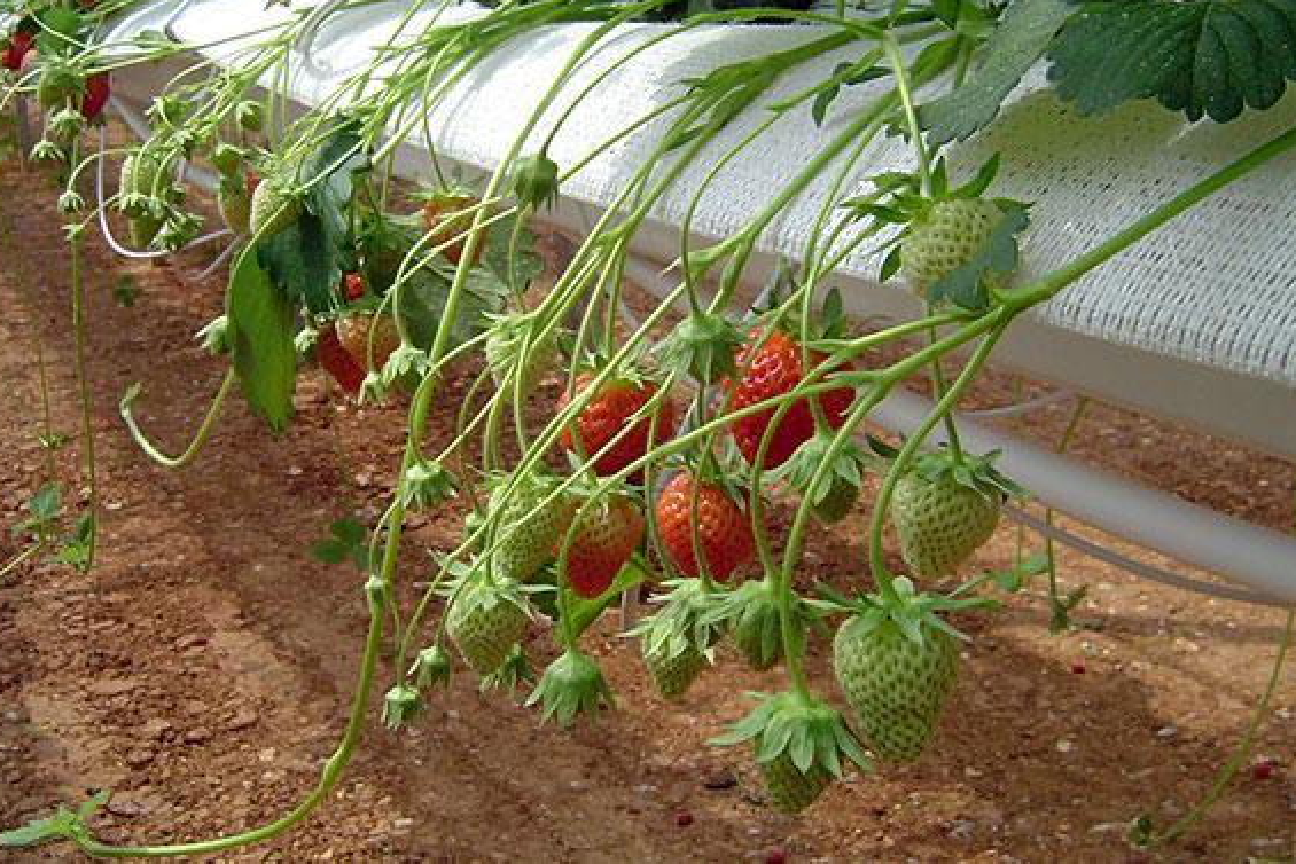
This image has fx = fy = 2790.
Length of the green strawberry seen at (895, 674)?
Answer: roughly 0.041 meters
Does the strawberry calyx seen at (799, 736) stretch wider than 0.02 meters? Return a boolean.
Answer: true
Find the true width of the green strawberry seen at (895, 674).
Answer: roughly 0.027 meters
